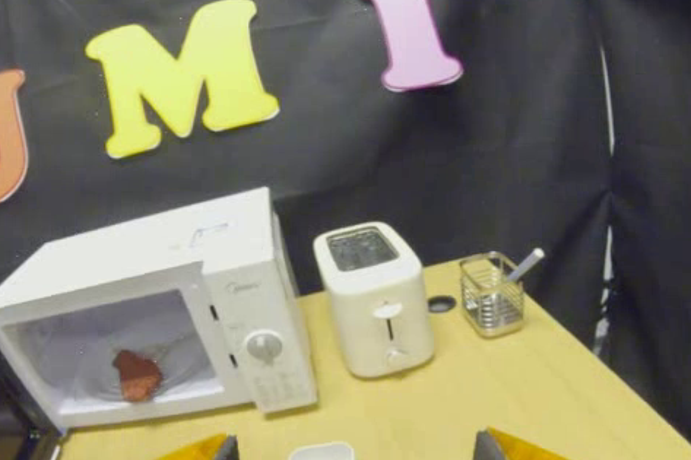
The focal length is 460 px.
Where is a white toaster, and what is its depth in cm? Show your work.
Pixel: (367, 262)
Edge pixels: (331, 310), (424, 285)
Span in pixels = sqrt((424 - 331)**2 + (310 - 285)**2) = 96 px
Actual span ~ 12.2 cm
Depth = focal length * actual span / span in pixels = 460 * 12.2 / 96 = 58.5 cm
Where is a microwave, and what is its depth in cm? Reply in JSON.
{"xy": [165, 288], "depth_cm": 49.6}
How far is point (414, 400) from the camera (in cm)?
55.9
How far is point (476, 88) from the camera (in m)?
0.88
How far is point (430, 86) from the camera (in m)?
0.88
